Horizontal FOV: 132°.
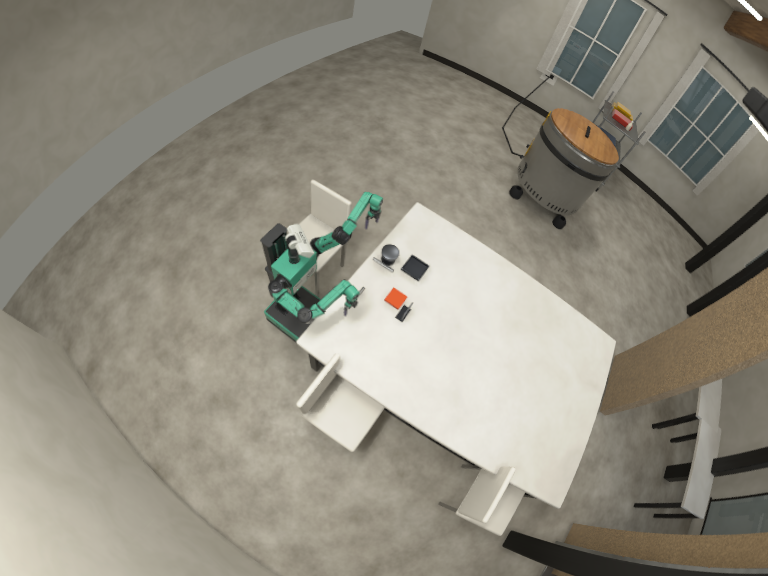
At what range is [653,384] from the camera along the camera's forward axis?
2302 millimetres

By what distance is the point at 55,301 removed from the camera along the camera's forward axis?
245.1 centimetres

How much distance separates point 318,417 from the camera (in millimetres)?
2112

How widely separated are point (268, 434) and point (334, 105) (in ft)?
14.59

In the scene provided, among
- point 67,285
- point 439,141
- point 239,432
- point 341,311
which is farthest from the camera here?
point 439,141

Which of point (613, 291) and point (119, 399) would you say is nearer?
point (119, 399)

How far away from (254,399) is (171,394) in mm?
780

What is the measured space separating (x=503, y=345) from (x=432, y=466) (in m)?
1.19

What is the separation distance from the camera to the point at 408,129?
4433mm

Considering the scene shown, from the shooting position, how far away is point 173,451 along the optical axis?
7.118ft

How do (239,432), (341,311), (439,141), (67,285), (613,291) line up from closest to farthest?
(341,311) < (239,432) < (67,285) < (613,291) < (439,141)

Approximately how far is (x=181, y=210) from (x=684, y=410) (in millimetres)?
6953

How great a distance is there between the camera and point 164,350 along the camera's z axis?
100.04 inches

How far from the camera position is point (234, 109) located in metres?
4.17

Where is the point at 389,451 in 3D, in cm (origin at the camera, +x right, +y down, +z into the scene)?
(4.5, 133.8, 250.8)

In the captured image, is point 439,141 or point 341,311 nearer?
point 341,311

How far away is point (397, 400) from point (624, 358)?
9.217 feet

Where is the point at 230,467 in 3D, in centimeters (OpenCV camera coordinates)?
(-123.7, 144.6, 222.3)

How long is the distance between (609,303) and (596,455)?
1926 millimetres

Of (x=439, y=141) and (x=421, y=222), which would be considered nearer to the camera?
(x=421, y=222)

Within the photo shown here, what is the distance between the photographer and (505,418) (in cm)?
202.9

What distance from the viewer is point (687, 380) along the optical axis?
1.88m

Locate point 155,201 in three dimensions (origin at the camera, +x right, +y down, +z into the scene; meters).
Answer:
(-2.721, -1.030, 3.235)
